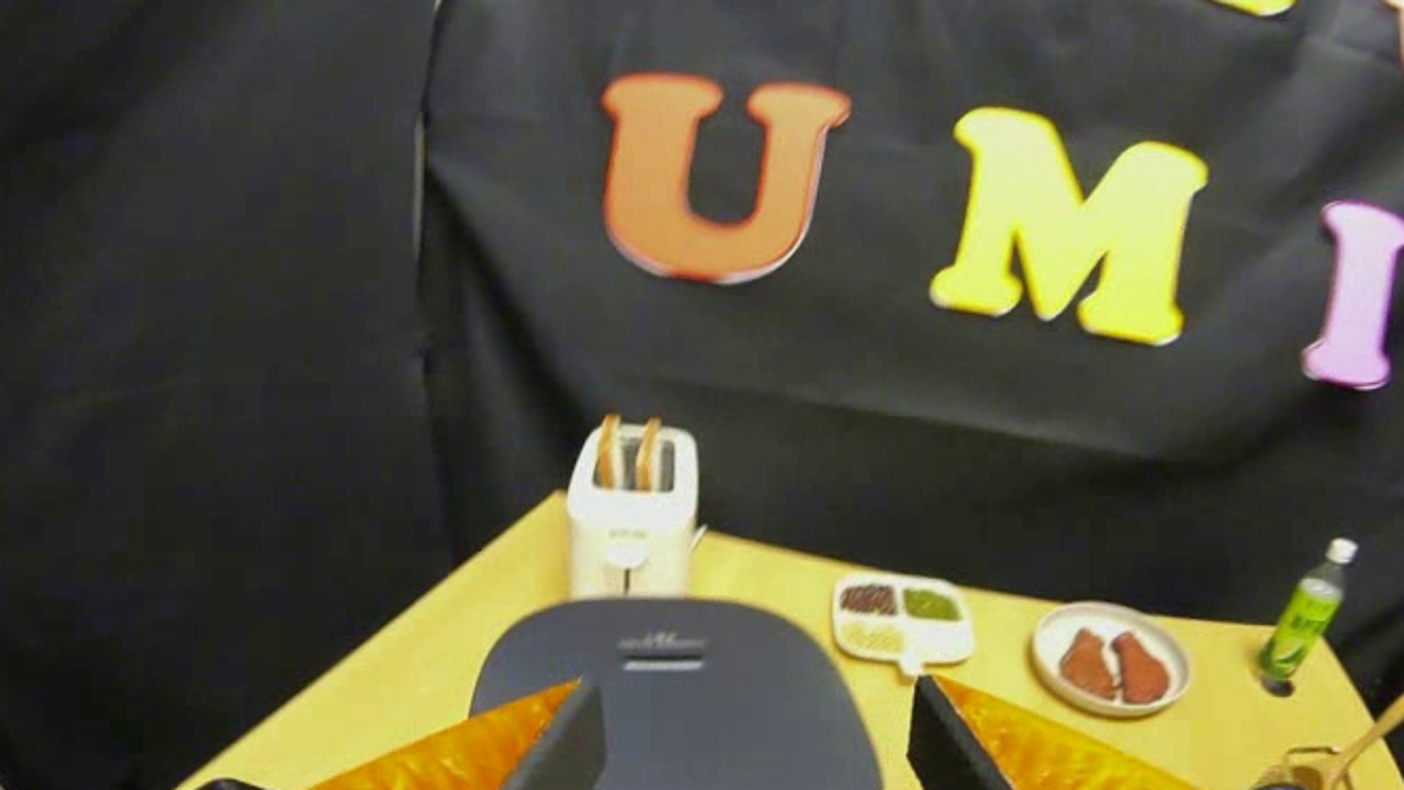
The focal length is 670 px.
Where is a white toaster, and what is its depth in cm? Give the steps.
Pixel: (640, 512)
Opposite edges: (566, 508), (697, 505)
Size in pixels = sqrt((697 - 566)^2 + (508 - 505)^2) = 131 px
Physical size: about 11.4 cm
Depth = focal length * physical size / size in pixels = 670 * 11.4 / 131 = 58.3 cm
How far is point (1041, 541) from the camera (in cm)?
84.7
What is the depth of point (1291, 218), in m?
0.663
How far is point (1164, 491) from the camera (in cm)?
79.4
